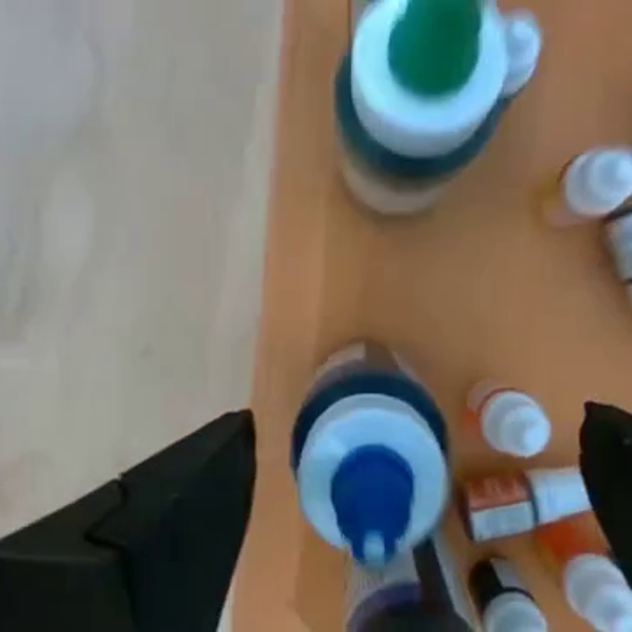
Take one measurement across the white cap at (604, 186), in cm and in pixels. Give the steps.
Real size ≈ 1.8 cm
Opposite edges: (604, 148), (604, 215)
Size in pixels = 215 − 148 = 67 px
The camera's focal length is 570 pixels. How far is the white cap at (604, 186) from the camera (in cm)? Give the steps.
Distance = focal length × real size ÷ size in pixels = 570 × 1.8 ÷ 67 = 15.3 cm
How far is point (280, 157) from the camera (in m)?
0.18
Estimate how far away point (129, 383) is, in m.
0.19
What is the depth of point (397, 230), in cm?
18.7
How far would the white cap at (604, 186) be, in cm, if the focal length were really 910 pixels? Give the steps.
Distance = focal length × real size ÷ size in pixels = 910 × 1.8 ÷ 67 = 24.4 cm
